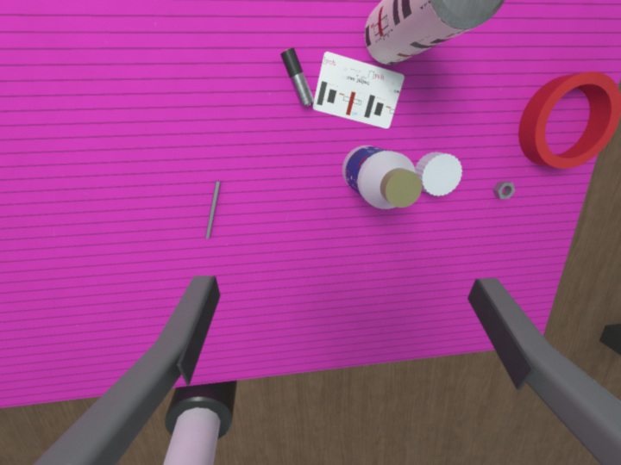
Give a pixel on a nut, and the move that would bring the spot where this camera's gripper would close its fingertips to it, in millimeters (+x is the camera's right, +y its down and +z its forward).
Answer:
(506, 192), offset (227, -68, 263)

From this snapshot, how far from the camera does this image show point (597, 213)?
1480 millimetres

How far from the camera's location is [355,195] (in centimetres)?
34.9

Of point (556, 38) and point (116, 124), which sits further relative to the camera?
point (556, 38)

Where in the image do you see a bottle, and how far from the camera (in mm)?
(382, 176), 249 mm

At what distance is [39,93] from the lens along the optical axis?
277 mm

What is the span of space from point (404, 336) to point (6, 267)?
1.608ft

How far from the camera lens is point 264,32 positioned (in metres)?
0.282

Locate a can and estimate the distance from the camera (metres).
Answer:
(421,25), 0.199 metres

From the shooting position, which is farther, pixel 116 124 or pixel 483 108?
pixel 483 108

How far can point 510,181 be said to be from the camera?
36.7 centimetres

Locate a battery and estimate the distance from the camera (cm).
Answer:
[297,77], 28.6 cm

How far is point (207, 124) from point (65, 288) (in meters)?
0.252

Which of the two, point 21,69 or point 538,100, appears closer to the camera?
point 21,69

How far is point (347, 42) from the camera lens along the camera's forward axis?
29.4cm

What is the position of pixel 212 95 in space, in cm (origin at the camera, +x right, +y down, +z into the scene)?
(-9.6, -13.5, 29.5)

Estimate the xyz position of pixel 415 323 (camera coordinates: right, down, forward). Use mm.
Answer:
(148, 129, 425)

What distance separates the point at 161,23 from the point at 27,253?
0.915 feet

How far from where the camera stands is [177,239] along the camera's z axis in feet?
1.120

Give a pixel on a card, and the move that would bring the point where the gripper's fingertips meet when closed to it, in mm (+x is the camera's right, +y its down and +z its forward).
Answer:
(357, 90), offset (37, -164, 206)

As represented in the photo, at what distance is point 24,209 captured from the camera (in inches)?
12.23

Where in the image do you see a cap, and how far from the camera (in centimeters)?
(438,173), 33.0 centimeters

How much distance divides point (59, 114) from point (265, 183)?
20.2cm
